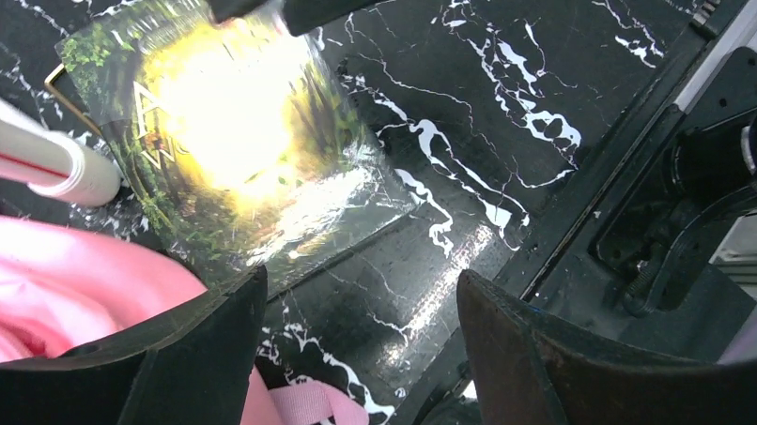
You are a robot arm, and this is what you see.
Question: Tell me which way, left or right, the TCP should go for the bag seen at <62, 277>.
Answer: left

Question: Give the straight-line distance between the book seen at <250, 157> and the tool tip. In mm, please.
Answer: 147 mm

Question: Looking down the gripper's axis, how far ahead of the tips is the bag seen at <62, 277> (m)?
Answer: 0.036 m

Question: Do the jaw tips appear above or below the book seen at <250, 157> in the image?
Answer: below

